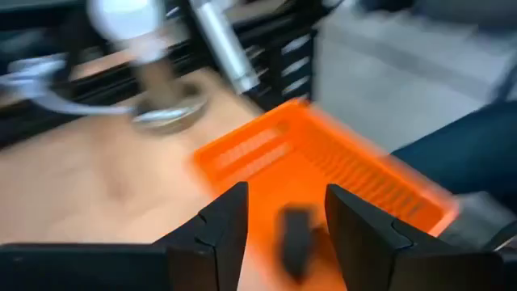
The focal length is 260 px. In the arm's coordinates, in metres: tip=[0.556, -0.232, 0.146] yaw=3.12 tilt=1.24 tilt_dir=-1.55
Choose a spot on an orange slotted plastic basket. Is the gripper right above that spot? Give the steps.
Orange slotted plastic basket: pixel (293, 153)
Going straight down, the gripper lands at: (293, 277)
Offset right in the image ≈ 0.012 m
Offset up in the image ≈ 0.133 m
Image right, in the arm's axes = (cos(yaw), sin(yaw)) = (cos(3.12), sin(3.12)) = (-1.000, 0.022)
Image up, in the arm's axes = (-sin(yaw), cos(yaw)) = (-0.022, -1.000)
Move = offset right × image right + offset up × image up = 0.012 × (-1.000, 0.022) + 0.133 × (-0.022, -1.000) = (-0.015, -0.133) m
Goal = tip + move = (0.556, -0.232) + (-0.015, -0.133) = (0.541, -0.365) m
Length of the move = √((-0.015)² + (-0.133)²) = 0.134 m
Lined up (within 0.02 m)? 0.134 ≥ 0.02, so no
